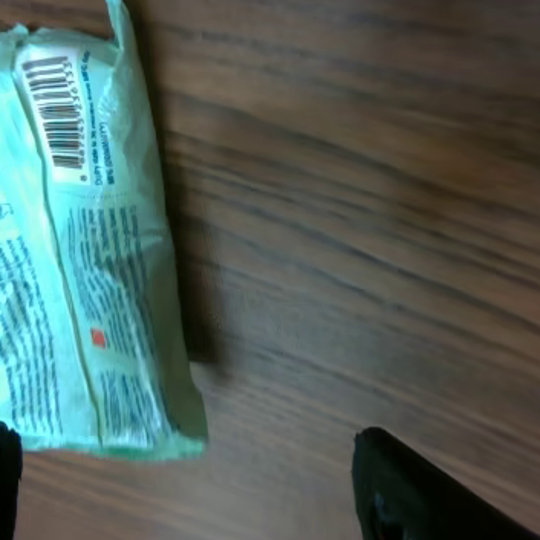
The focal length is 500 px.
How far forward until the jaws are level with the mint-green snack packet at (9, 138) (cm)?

I'd say 4.5 cm.

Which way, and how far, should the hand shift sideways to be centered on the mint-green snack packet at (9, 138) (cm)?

Roughly 4.4 cm left.

